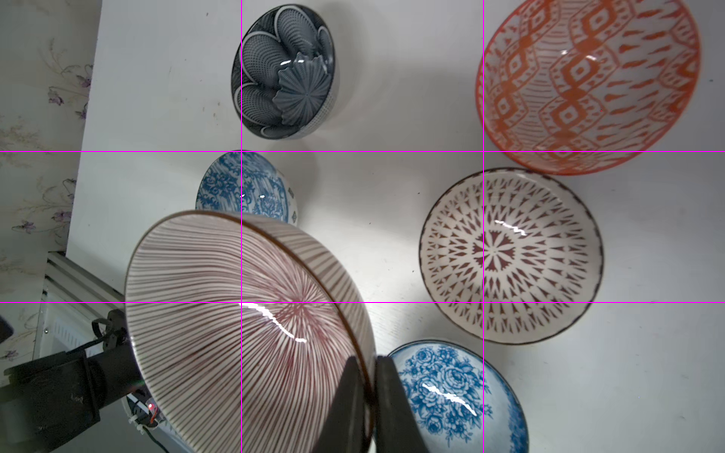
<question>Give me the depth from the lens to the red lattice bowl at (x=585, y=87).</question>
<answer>About 195 millimeters.</answer>
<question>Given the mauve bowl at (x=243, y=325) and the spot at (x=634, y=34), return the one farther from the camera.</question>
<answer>The spot at (x=634, y=34) is deeper.</answer>
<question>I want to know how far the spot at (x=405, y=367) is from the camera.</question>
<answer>236 millimeters.</answer>
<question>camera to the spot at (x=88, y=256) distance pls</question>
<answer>Looks like 418 millimeters.</answer>
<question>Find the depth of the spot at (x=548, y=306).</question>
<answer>It's about 180 millimeters away.</answer>
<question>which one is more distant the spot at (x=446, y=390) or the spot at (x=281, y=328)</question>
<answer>That's the spot at (x=446, y=390).</answer>
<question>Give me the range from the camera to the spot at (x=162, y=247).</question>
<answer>Depth: 103 millimeters.</answer>
